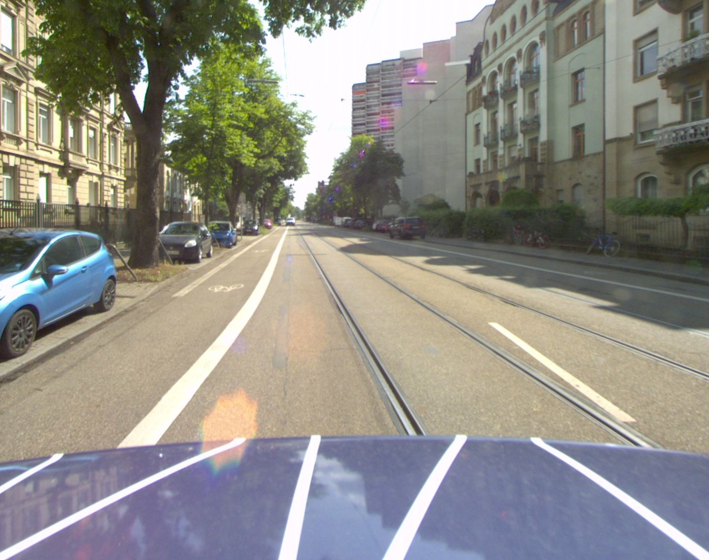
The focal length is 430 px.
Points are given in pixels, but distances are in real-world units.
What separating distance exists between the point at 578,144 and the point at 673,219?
1189 cm

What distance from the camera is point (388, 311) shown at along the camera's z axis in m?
7.82

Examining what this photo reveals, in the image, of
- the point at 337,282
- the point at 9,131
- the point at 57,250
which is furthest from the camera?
the point at 9,131

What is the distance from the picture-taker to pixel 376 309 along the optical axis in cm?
791

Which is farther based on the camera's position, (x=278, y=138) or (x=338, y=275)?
(x=278, y=138)

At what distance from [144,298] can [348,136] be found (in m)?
67.5

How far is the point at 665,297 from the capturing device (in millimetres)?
9881

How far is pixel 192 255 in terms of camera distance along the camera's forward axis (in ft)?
47.3

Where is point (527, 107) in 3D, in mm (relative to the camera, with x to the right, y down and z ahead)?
(12805, -12928, 32079)

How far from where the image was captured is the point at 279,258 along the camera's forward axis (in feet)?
57.0

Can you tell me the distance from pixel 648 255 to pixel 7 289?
17483 mm

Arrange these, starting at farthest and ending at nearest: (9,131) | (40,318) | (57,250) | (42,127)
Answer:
(42,127) → (9,131) → (57,250) → (40,318)

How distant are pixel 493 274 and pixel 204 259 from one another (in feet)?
36.8

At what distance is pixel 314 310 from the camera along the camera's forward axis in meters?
7.80

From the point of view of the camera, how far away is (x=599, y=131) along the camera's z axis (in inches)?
1009

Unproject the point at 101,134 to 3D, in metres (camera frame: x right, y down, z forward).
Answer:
(-18.57, -10.53, 28.77)

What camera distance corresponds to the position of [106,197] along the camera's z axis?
98.2 ft

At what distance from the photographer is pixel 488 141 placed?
3837 centimetres

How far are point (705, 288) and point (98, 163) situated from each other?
3303 cm

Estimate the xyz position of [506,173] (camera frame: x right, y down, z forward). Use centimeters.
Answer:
(1117, -805, 3263)

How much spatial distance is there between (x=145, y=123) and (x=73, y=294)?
6.25m

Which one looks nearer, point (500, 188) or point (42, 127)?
point (42, 127)
